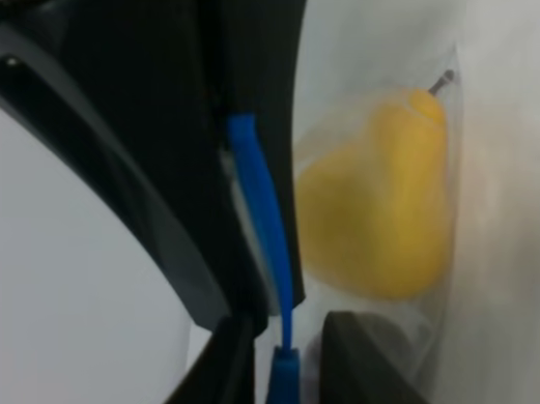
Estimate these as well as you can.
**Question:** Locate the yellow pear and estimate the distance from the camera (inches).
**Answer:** column 381, row 212, 8.5 inches

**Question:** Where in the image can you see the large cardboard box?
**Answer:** large cardboard box not found

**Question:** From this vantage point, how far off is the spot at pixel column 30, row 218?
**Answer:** 18.4 inches

